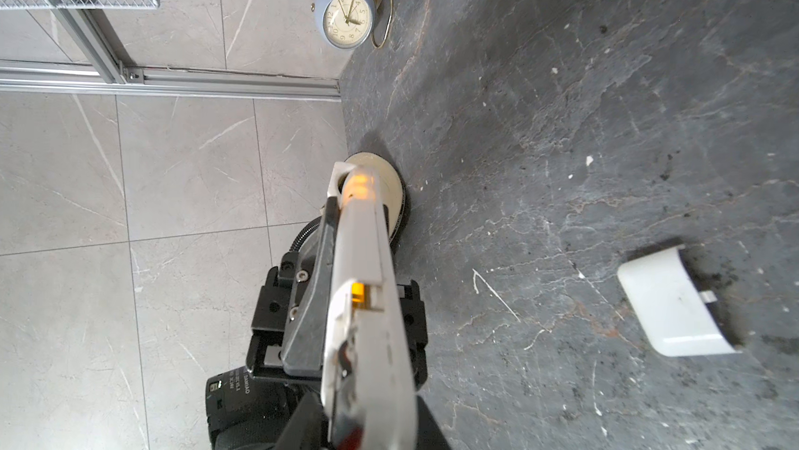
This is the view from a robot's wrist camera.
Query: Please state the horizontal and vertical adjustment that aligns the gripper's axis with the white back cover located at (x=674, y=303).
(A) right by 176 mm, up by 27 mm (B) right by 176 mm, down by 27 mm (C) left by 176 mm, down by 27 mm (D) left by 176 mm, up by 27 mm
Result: (B)
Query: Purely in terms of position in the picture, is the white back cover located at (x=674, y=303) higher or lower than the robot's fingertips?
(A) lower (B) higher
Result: (B)
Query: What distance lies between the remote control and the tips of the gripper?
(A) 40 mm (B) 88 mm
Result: (A)
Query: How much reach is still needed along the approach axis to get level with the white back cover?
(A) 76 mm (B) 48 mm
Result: (A)
